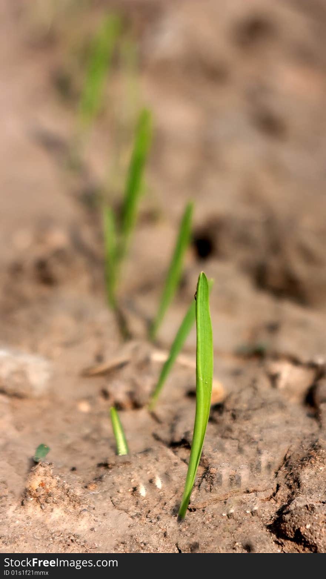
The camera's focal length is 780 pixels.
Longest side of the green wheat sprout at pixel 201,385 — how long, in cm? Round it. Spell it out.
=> six centimetres
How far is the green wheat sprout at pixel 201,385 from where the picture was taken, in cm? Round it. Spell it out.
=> twenty centimetres
